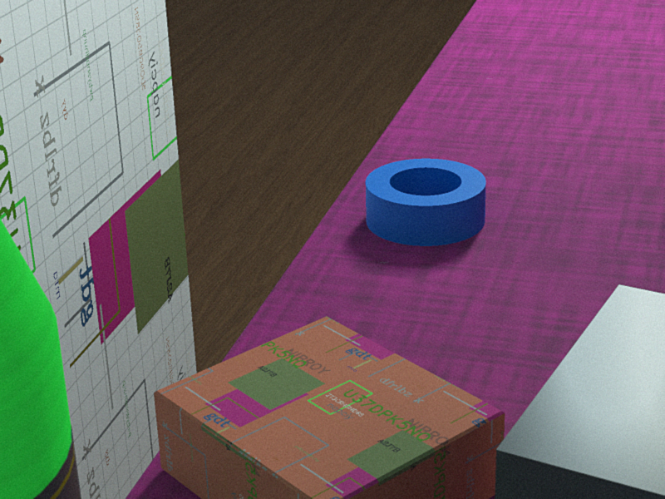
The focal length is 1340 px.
Question: Say how far the surface at x=239, y=210 is from the box at x=326, y=425. Measure in inches.
Answer: ~94.5 inches

Question: Quick one: depth of the box at x=326, y=425 in inches?
Answer: ~15.8 inches

Question: Does the camera see the surface at x=32, y=233 from a shorter distance than the surface at x=226, y=31?
Answer: yes

Question: Could you figure out which of the surface at x=450, y=132 and the surface at x=254, y=392 is farther away?
Answer: the surface at x=450, y=132

